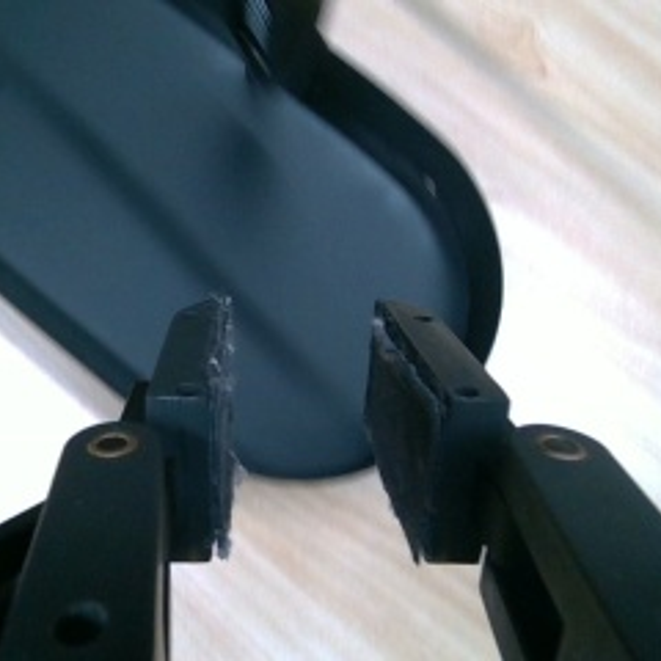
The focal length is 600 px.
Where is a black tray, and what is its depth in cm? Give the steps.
Location: (139, 185)
Edge pixels: (36, 320), (244, 63)
Size in the image = √((244 - 36)² + (320 - 63)²) = 331 px
Actual size ≈ 14.1 cm
Distance from the camera = focal length × actual size / size in the image = 600 × 14.1 / 331 = 25.6 cm
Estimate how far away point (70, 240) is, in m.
0.246
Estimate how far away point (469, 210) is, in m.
0.241
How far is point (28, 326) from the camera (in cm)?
24.3
